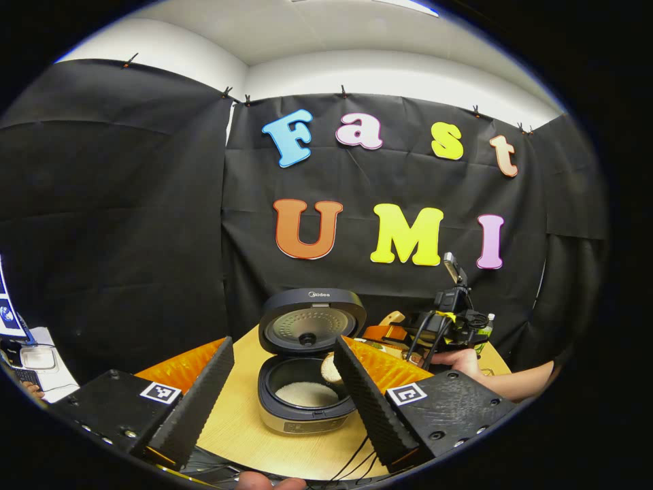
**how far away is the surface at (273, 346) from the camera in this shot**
About 43.7 cm from the camera.

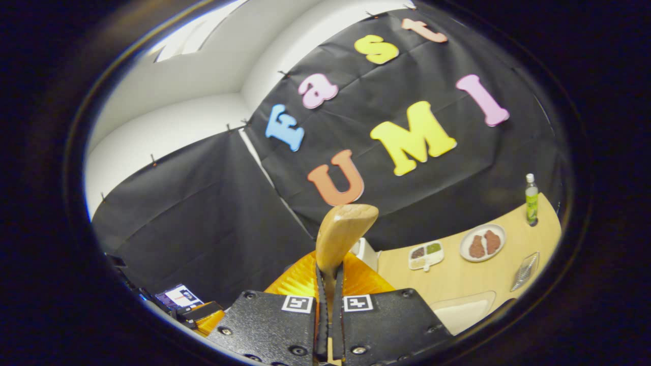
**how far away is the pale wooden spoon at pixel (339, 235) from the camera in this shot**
About 9.4 cm from the camera.

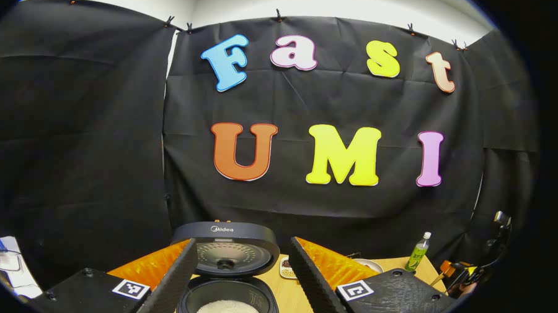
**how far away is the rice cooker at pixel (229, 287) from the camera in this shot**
About 38.3 cm from the camera.

